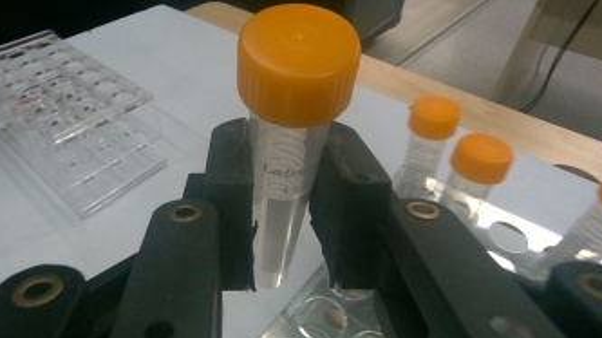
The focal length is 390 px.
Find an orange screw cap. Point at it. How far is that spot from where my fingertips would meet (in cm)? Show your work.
Where the fingertips would meet: pixel (283, 180), depth ≈ 11.2 cm
Orange screw cap: pixel (434, 112), depth ≈ 17.5 cm
Ahead = object depth - fingertip depth = 17.5 - 11.2 = 6.3 cm
Right of the fingertips ≈ 7.2 cm
Down from the fingertips ≈ -2.6 cm
Straight-line distance = √(ahead² + right² + down²) = √(6.3² + 7.2² + (-2.6)²) = 9.9 cm
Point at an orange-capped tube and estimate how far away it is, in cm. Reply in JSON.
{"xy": [299, 51], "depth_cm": 5.6}
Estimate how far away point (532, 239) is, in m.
0.191
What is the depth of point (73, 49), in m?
0.339
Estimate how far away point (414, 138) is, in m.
0.185
